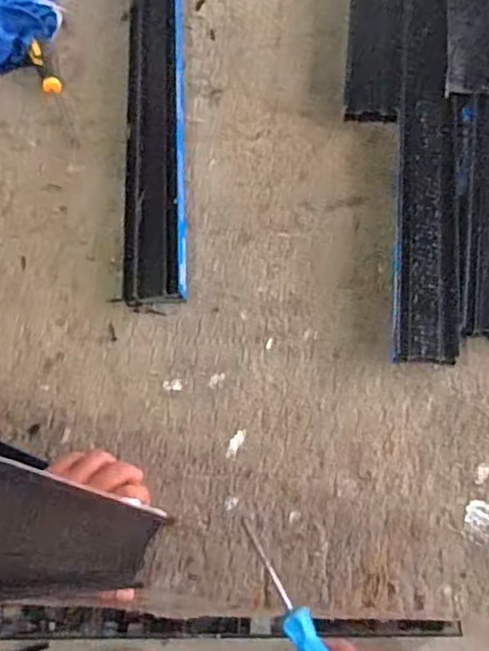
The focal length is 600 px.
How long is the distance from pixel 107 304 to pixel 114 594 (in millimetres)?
307

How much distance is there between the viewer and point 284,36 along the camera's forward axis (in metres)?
0.829

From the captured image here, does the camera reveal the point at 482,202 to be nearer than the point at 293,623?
No

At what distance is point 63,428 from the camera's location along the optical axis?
64.8cm

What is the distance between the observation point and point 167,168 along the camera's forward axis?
735 mm

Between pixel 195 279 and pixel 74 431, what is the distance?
210mm

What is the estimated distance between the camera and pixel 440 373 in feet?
1.986

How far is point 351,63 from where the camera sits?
77.1 centimetres

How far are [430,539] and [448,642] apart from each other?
31.31 inches

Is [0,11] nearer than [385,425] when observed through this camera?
No

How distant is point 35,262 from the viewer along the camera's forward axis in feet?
2.412

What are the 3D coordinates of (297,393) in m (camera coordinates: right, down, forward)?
(0.058, 0.073, 0.625)

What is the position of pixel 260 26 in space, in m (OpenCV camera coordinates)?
(0.028, -0.406, 0.846)

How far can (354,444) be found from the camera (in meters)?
0.594

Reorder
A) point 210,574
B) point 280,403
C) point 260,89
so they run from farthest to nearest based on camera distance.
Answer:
1. point 260,89
2. point 280,403
3. point 210,574

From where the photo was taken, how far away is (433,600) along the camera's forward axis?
1.723 ft

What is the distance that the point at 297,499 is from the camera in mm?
582

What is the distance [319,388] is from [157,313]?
201 millimetres

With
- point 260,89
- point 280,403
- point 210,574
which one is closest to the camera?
point 210,574

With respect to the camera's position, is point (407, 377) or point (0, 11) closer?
point (407, 377)

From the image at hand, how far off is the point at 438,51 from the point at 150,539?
0.666 m

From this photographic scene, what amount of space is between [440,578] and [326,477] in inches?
5.57

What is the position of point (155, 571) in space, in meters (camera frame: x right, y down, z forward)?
(-0.082, 0.236, 0.573)
